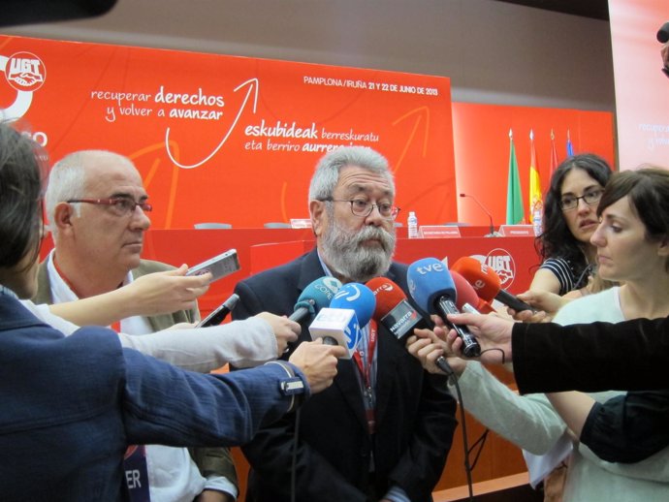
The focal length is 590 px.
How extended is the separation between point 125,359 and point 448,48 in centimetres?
797

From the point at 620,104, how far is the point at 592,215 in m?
4.24

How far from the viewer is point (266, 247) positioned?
400cm

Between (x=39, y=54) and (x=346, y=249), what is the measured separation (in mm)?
4790

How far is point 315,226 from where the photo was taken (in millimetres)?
2066

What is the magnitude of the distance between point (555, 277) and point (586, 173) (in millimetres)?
488

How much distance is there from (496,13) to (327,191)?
7484 millimetres

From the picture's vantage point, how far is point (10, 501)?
0.82m

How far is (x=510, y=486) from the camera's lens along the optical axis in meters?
2.39

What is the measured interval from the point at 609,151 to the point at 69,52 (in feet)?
23.0

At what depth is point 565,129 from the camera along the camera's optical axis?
8289 millimetres

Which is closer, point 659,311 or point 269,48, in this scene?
point 659,311

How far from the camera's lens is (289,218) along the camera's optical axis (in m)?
6.30

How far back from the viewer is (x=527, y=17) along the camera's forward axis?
8617 millimetres

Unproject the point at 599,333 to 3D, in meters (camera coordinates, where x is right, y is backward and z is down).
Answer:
(0.57, -1.29, 0.18)

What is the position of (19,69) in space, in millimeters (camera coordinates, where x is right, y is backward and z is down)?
(-2856, -5391, -1650)

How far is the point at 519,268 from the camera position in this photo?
4.36 metres

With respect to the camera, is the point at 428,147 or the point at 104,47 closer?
the point at 104,47

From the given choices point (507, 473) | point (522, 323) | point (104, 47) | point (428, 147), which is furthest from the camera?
point (428, 147)

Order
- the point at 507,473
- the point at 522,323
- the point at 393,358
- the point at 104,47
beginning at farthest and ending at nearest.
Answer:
1. the point at 104,47
2. the point at 507,473
3. the point at 393,358
4. the point at 522,323

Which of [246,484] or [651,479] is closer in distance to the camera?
[651,479]

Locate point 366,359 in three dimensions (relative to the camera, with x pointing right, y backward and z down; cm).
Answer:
(9, -176, 32)

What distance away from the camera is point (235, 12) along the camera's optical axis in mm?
7023
